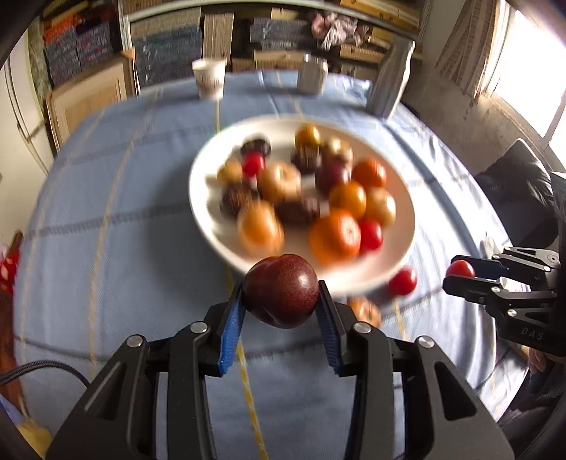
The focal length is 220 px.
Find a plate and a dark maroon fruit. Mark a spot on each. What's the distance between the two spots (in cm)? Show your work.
Plate: at (370, 270), depth ≈ 18.8 cm
Dark maroon fruit: at (279, 288), depth ≈ 9.8 cm
Difference in the image plane ≈ 8.5 cm
Depth difference = 18.8 − 9.8 = 9.0 cm
Distance = √(difference in the image plane² + depth difference²) = √(8.5² + 9.0²) = 12.4 cm
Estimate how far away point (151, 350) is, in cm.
6.5
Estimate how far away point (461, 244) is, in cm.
24.5
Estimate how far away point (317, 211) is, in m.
0.193
